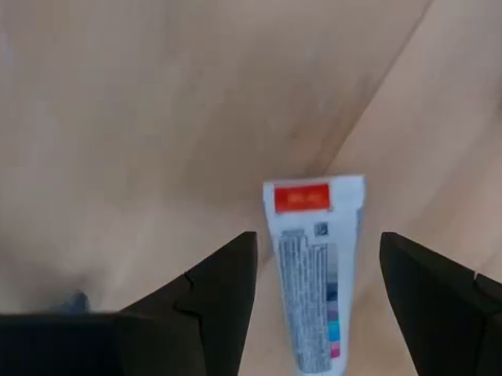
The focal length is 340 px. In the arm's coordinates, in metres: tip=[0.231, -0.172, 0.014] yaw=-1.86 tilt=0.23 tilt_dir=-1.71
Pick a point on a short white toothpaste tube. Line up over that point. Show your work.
Short white toothpaste tube: at (310, 273)
Going straight down, the gripper lands at: (299, 217)
Error right in the picture: about -0.001 m
Error up in the picture: about -0.015 m
Picture right, in the arm's axes = (cos(yaw), sin(yaw)) = (cos(-1.86), sin(-1.86)) = (-0.285, -0.958)
Picture up, in the arm's axes = (-sin(yaw), cos(yaw)) = (0.958, -0.285)
Move = error right * picture right + error up * picture up = -0.001 * (-0.285, -0.958) + (-0.015) * (0.958, -0.285) = (-0.014, 0.005) m
Goal = tip + move = (0.231, -0.172) + (-0.014, 0.005) = (0.217, -0.167) m
Length of the move = sqrt((-0.014)^2 + 0.005^2) = 0.015 m
Already lined up (within 0.02 m)? 0.015 < 0.02, so yes
